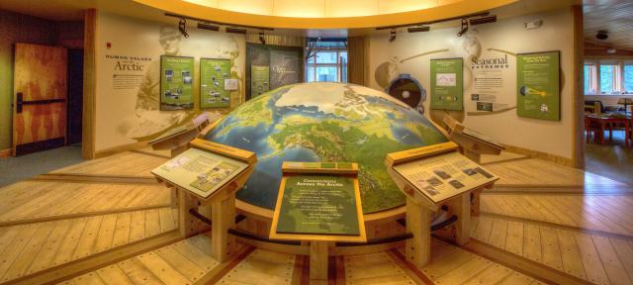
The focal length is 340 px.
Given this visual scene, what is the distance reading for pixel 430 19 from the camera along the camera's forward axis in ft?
24.2

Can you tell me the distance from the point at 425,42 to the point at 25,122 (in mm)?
9155

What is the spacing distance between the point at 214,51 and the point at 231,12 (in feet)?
4.53

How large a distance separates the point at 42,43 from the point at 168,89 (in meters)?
2.81

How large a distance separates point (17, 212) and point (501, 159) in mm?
7493

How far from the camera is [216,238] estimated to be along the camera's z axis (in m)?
2.65

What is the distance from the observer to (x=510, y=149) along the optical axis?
7309 millimetres

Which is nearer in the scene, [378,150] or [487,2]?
[378,150]

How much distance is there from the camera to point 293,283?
7.73 ft

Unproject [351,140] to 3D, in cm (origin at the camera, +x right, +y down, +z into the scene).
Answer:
(33, -2, 322)

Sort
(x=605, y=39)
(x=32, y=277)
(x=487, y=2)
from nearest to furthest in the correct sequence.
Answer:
(x=32, y=277)
(x=487, y=2)
(x=605, y=39)

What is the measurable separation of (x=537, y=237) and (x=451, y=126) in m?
1.29

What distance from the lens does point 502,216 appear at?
3.66 meters

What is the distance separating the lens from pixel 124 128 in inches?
280

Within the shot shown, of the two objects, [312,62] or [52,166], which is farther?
[312,62]

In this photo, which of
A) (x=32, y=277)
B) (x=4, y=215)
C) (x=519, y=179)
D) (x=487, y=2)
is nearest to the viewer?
(x=32, y=277)

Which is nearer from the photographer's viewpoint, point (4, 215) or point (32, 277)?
point (32, 277)

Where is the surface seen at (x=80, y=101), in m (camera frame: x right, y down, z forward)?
(-5.97, -1.04, 8.55)

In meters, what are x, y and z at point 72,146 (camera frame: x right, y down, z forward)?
(-5.71, 0.10, 7.91)

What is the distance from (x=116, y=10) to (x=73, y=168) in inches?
120

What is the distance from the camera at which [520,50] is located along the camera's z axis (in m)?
6.91

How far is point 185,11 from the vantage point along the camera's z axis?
691 cm

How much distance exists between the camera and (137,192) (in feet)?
14.6
